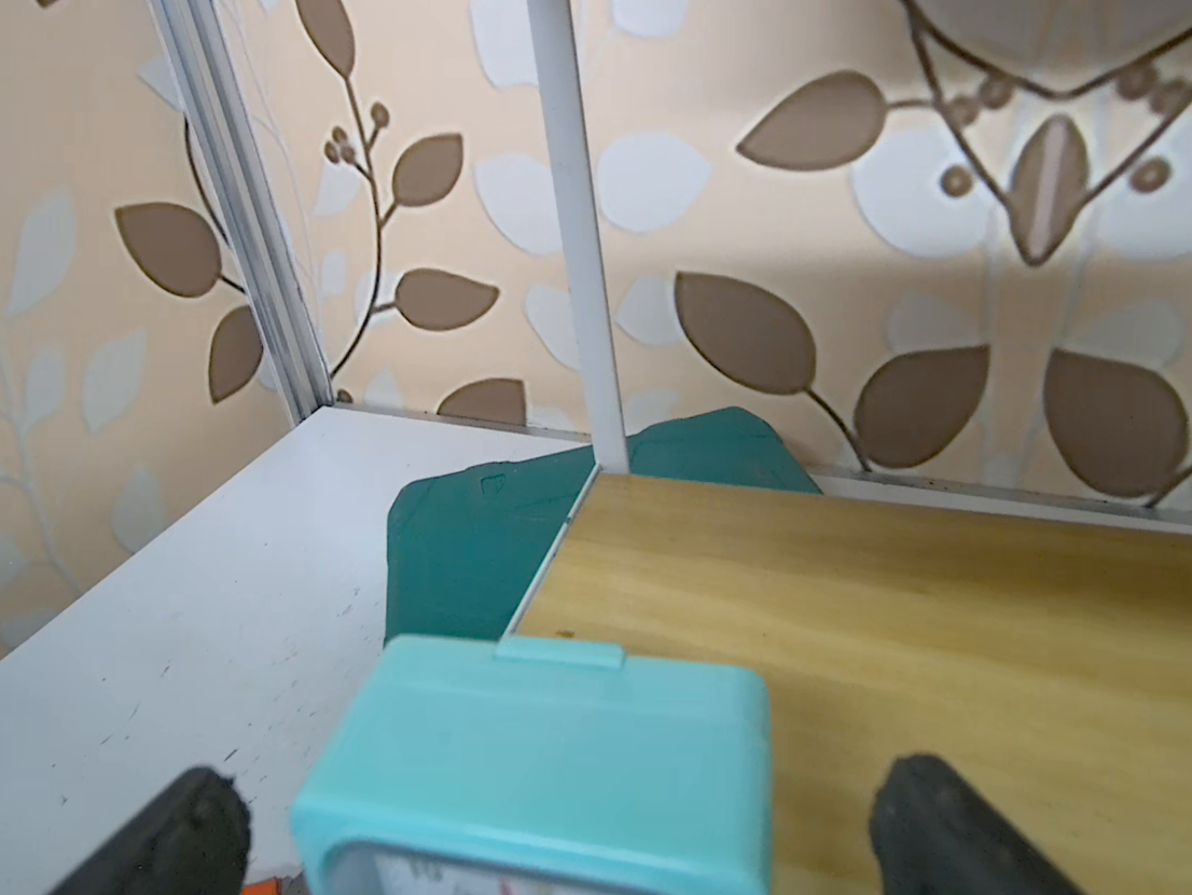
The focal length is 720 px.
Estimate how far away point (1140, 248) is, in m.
0.392
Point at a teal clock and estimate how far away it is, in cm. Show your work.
Position in the image: (534, 797)
Edge pixels: (300, 847), (770, 847)
Span in the image = 770 - 300 = 470 px
Real span ≈ 5.8 cm
Depth = focal length · real span / span in the image = 720 · 5.8 / 470 = 8.9 cm
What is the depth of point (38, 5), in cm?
50.1
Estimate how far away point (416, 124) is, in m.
0.549
